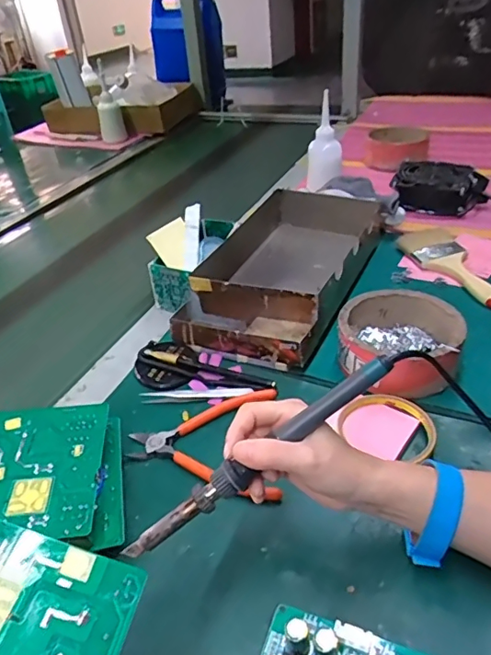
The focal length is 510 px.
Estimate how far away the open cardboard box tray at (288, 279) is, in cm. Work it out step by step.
Edges: (173, 339), (378, 204)
Actual size across the line of sight ≈ 32.3 cm
Size in pixels = √((378 - 173)² + (339 - 204)²) = 245 px
Distance = focal length × actual size / size in pixels = 510 × 32.3 / 245 = 67.2 cm
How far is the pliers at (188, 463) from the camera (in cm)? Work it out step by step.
Edges: (129, 435), (280, 501)
Actual size across the line of sight ≈ 15.3 cm
Size in pixels = √((280 - 129)² + (501 - 435)²) = 165 px
Distance = focal length × actual size / size in pixels = 510 × 15.3 / 165 = 47.3 cm
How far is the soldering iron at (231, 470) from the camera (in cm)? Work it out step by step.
Edges: (120, 553), (389, 371)
Actual size across the line of sight ≈ 21.1 cm
Size in pixels = √((389 - 120)² + (553 - 371)²) = 325 px
Distance = focal length × actual size / size in pixels = 510 × 21.1 / 325 = 33.1 cm
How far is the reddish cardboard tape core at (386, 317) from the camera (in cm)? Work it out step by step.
Edges: (338, 337), (466, 337)
Actual size across the line of sight ≈ 13.6 cm
Size in pixels = 466 - 338 = 128 px
Distance = focal length × actual size / size in pixels = 510 × 13.6 / 128 = 54.2 cm
